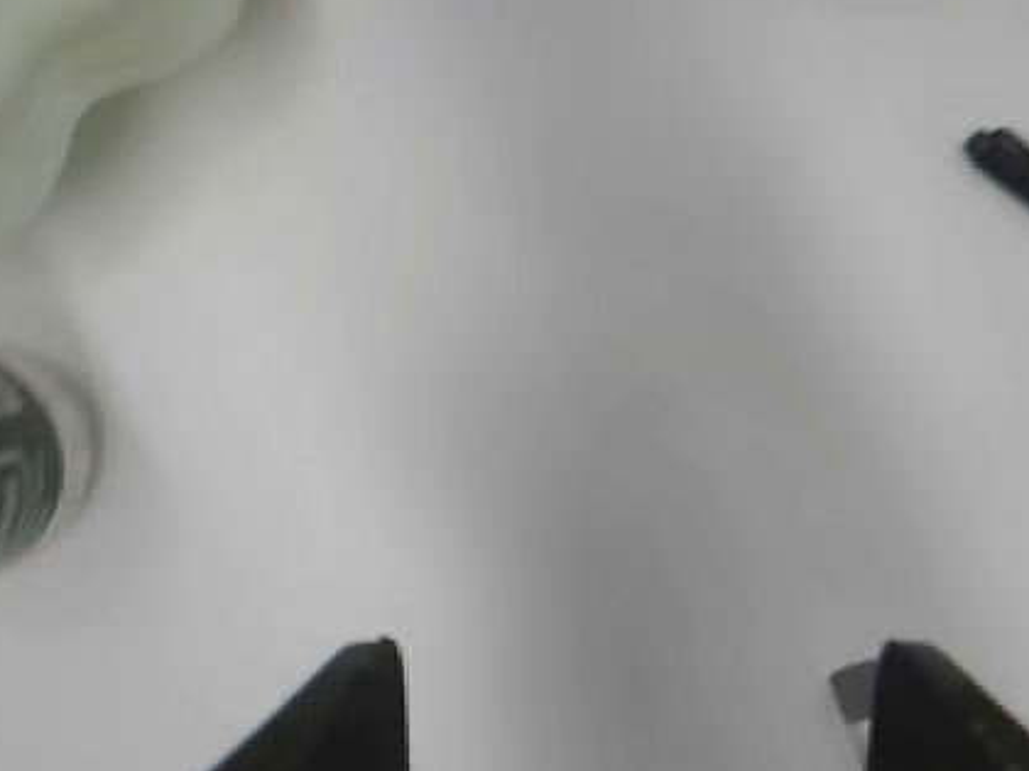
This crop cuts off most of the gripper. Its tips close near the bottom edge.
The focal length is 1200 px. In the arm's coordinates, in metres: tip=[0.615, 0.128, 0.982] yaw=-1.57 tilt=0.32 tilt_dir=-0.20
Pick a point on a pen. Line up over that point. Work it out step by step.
Pen: pixel (1015, 167)
Where the gripper would land: (573, 495)
Offset right in the image ≈ 0.116 m
Offset up in the image ≈ 0.088 m
Image right, in the arm's axes = (cos(yaw), sin(yaw)) = (cos(-1.57), sin(-1.57)) = (0.001, -1.000)
Image up, in the arm's axes = (-sin(yaw), cos(yaw)) = (1.000, 0.001)
Move = offset right × image right + offset up × image up = 0.116 × (0.001, -1.000) + 0.088 × (1.000, 0.001) = (0.088, -0.116) m
Goal = tip + move = (0.615, 0.128) + (0.088, -0.116) = (0.703, 0.012) m
Distance to move = √(0.088² + (-0.116)²) = 0.146 m
Lined up to begin with (within 0.02 m)? 0.146 ≥ 0.02, so no
